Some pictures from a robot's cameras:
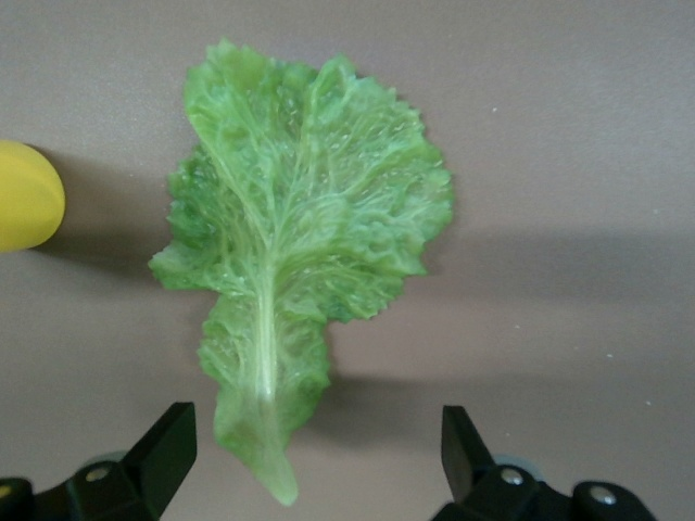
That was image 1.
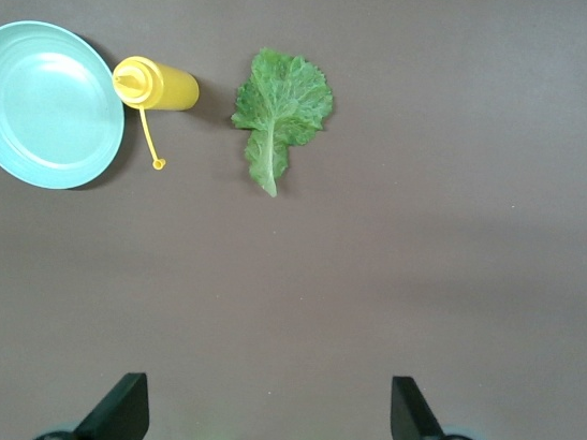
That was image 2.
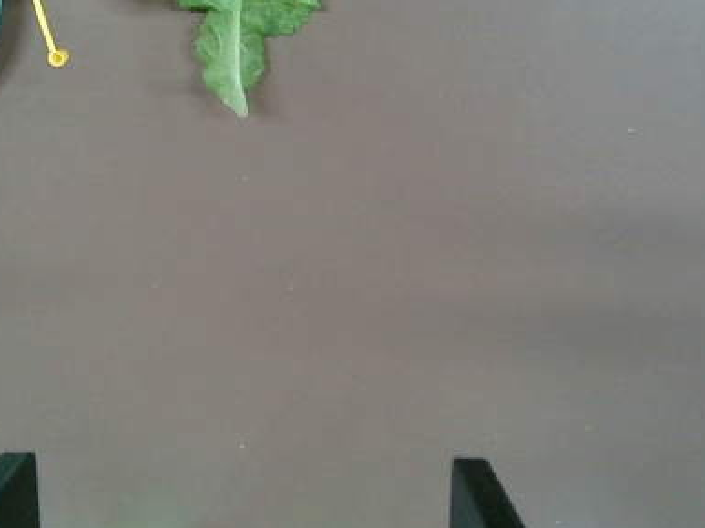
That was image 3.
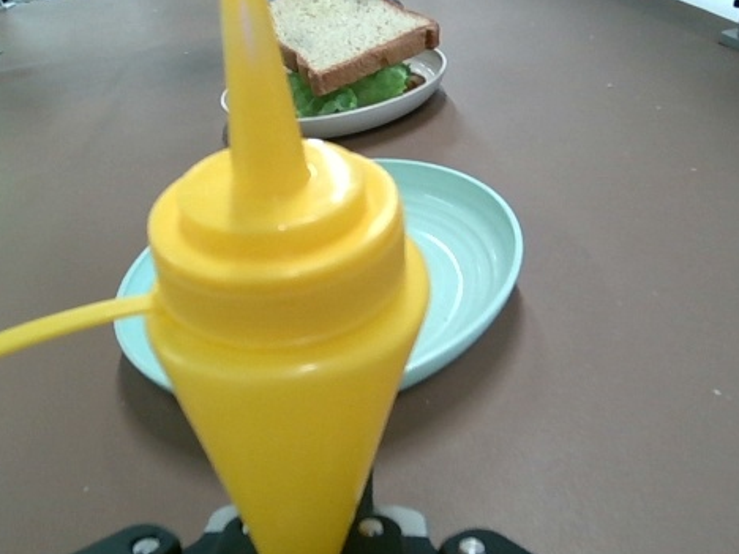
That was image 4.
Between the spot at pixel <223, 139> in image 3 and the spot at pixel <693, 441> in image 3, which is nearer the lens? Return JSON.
{"estimate": "spot at pixel <223, 139> in image 3"}
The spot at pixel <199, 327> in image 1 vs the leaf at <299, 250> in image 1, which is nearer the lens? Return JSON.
{"estimate": "leaf at <299, 250> in image 1"}
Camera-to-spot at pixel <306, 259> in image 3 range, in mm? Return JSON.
{"estimate_mm": 622}
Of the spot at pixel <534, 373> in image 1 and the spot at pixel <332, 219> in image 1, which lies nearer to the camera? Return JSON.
{"estimate": "spot at pixel <332, 219> in image 1"}
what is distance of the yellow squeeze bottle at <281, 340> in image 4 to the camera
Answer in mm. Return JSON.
{"estimate_mm": 79}
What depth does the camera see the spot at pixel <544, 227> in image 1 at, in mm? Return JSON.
{"estimate_mm": 178}
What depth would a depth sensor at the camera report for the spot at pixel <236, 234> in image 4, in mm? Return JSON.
{"estimate_mm": 77}
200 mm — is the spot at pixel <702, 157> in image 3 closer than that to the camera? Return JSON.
{"estimate": false}
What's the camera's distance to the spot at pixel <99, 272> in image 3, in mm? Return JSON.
{"estimate_mm": 617}
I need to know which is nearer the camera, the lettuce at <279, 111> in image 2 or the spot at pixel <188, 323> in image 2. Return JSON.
{"estimate": "lettuce at <279, 111> in image 2"}
